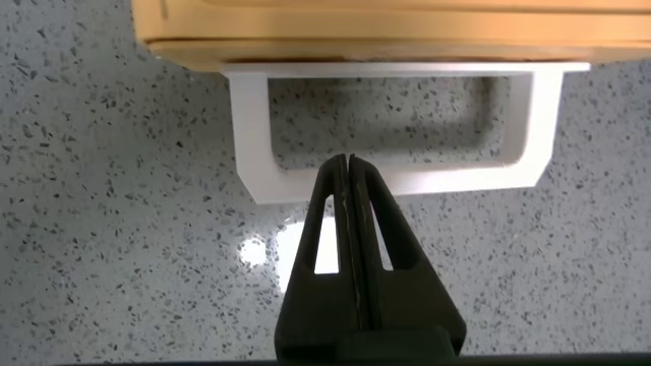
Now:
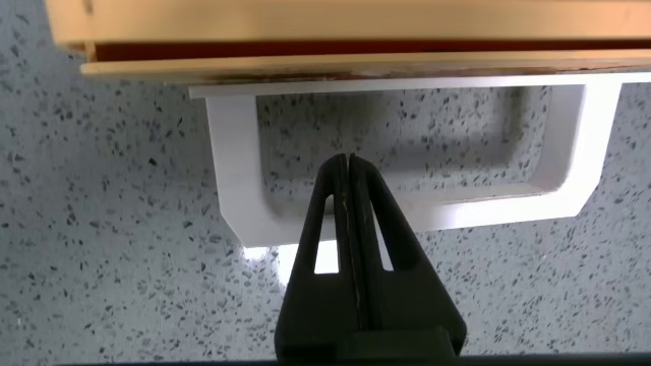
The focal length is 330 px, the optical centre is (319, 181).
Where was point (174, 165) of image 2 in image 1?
[197, 147]
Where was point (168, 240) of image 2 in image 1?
[190, 212]
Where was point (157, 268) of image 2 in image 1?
[179, 237]
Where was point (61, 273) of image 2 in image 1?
[99, 239]
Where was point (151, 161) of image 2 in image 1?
[178, 143]
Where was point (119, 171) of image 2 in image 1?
[151, 151]
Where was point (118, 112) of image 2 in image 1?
[153, 102]
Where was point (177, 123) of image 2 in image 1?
[201, 112]
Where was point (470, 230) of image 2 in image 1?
[449, 209]
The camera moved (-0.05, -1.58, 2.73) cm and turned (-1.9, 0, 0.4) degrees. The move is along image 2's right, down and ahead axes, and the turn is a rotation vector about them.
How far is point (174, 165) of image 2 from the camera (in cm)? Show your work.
In image 1: (197, 147)
Lens distortion: small
Corrected for the turn = (197, 147) rotated by (1.9, 0, -0.4) degrees = (196, 137)
Parallax in y = 137 - 165 = -28 px
Pixels from centre = 137 - 181 = -44 px
Depth = (focal length * move down - pixels from centre * move ahead) / parallax = (330 * (-1.58) - (-44) * 2.73) / (-28) = (-521.4 - (-120.12)) / (-28) = -401.28 / (-28) = 14.3 cm
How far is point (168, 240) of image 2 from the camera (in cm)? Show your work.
In image 1: (190, 212)
Lens distortion: small
Corrected for the turn = (190, 212) rotated by (1.9, 0, -0.4) degrees = (191, 202)
Parallax in y = 202 - 240 = -38 px
Pixels from centre = 202 - 181 = 21 px
Depth = (focal length * move down - pixels from centre * move ahead) / parallax = (330 * (-1.58) - 21 * 2.73) / (-38) = (-521.4 - 57.33) / (-38) = -578.73 / (-38) = 15.2 cm
